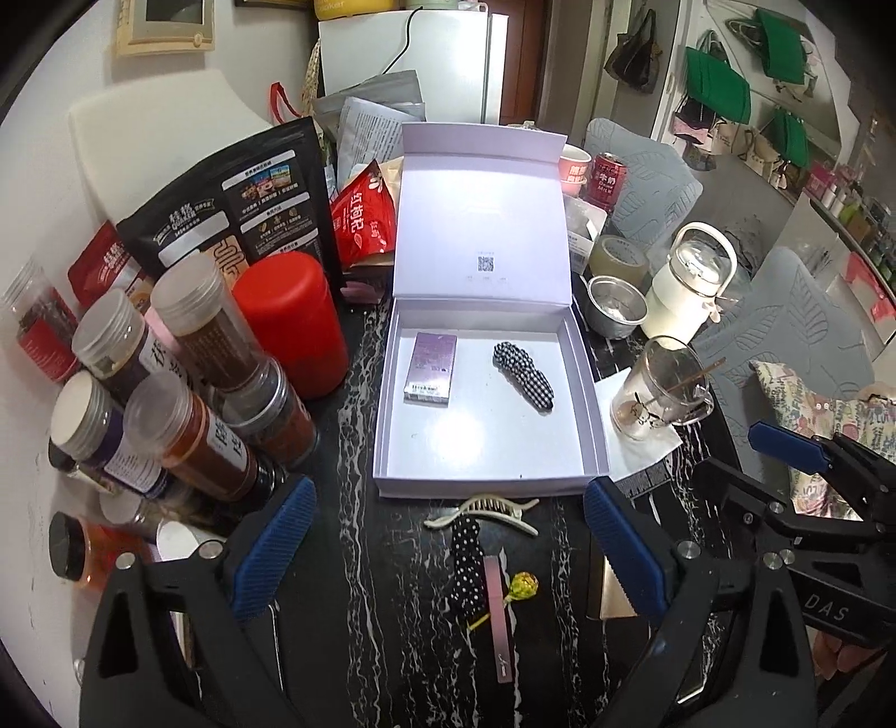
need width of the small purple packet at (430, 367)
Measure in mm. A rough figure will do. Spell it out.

forty-nine millimetres

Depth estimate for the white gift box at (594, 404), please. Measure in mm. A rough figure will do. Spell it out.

three hundred thirty-four millimetres

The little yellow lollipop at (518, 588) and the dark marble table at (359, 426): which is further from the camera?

the dark marble table

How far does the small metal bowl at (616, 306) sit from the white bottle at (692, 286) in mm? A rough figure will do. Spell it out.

one hundred thirty-six millimetres

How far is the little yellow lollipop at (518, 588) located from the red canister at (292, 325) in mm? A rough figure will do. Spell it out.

three hundred eleven millimetres

